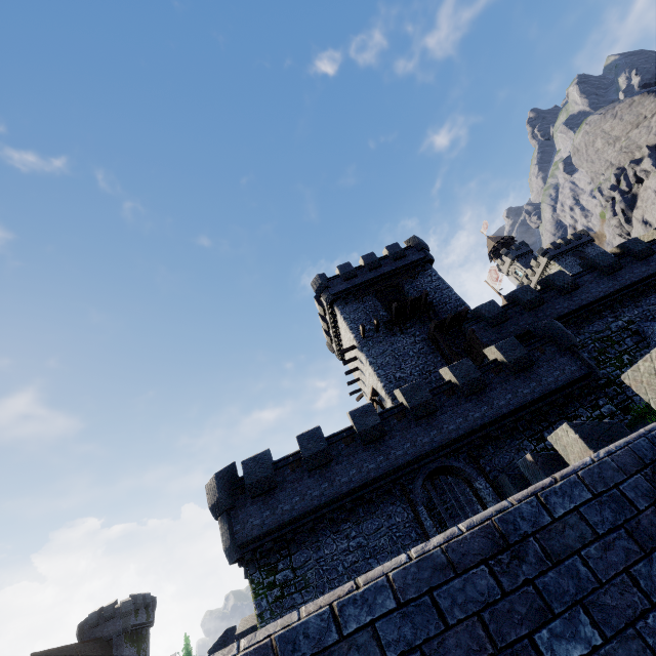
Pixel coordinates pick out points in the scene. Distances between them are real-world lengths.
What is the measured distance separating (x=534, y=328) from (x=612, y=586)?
830 inches

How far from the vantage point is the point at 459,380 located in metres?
17.5

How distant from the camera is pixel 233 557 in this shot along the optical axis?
14.8 meters

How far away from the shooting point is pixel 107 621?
47.1 metres

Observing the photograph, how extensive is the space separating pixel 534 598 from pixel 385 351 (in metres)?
24.6

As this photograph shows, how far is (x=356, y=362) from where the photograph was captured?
3025 cm

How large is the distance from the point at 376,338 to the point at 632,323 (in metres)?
17.3

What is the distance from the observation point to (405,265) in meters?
30.2

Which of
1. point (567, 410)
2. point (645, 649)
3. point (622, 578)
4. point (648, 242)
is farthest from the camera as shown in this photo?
point (648, 242)

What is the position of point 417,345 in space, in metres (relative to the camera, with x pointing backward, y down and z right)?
(-25.56, 1.40, 6.99)

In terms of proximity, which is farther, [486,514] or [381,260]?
[381,260]

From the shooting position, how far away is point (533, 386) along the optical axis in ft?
56.6

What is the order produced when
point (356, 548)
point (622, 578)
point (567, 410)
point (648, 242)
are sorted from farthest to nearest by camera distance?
point (648, 242)
point (567, 410)
point (356, 548)
point (622, 578)

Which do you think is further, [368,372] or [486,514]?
[368,372]

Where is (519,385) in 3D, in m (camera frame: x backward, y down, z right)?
(-17.41, 3.07, 10.14)

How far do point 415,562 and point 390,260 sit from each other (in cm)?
3074

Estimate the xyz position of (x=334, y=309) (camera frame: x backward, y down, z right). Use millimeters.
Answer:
(-29766, -1721, 605)

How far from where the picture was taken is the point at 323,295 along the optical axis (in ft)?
97.9

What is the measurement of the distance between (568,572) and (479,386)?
57.3 ft

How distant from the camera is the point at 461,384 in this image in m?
17.4

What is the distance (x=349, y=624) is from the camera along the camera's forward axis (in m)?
1.41

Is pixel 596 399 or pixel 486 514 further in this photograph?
pixel 596 399

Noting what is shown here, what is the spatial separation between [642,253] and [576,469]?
3216cm
